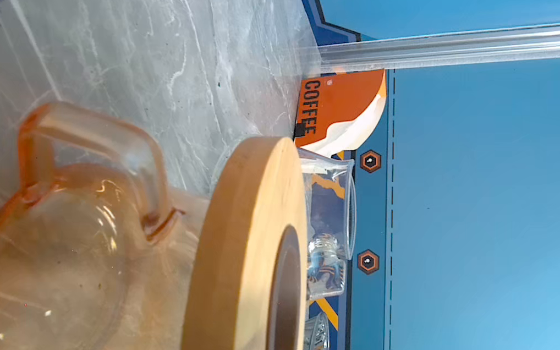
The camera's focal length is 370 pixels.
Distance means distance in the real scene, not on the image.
> The spot at (397, 239) from the spot at (207, 53), distance?
601 mm
> When you look at this picture and think about how far things are from the camera, which would you say is nearer, the spot at (397, 239) or the spot at (8, 338)?
The spot at (8, 338)
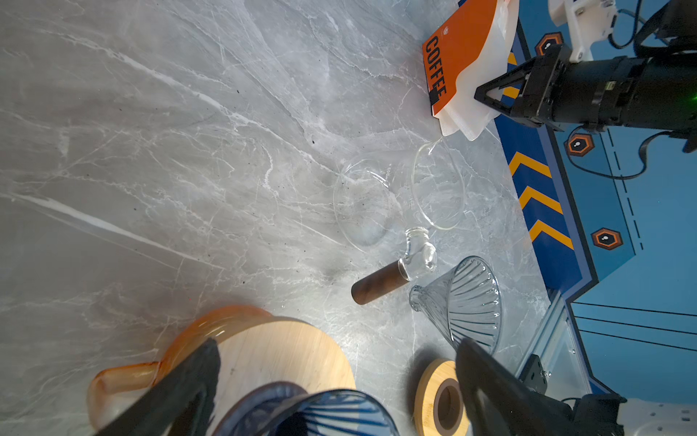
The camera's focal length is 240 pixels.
> The spot at (131, 318) from the spot at (613, 48), distance?
772 mm
> When you look at this picture and think about how far things are from the camera, which would you say is nearer, the spot at (387, 164) or the spot at (131, 318)?
The spot at (131, 318)
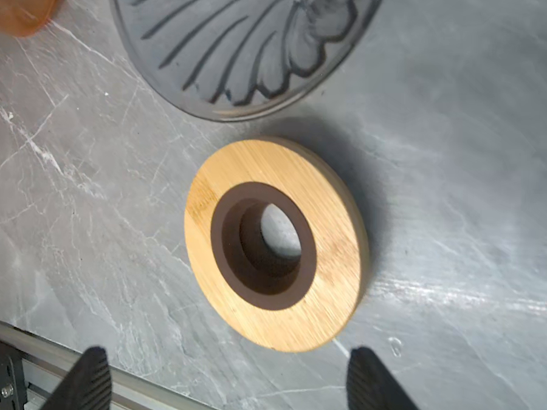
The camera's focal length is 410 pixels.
> The spot at (497, 61) from the spot at (391, 177), distance?
62 mm
> When you look at this picture and think about how far things are from the camera, which would you say is nearer, the spot at (396, 327) or the spot at (451, 27)?
The spot at (451, 27)
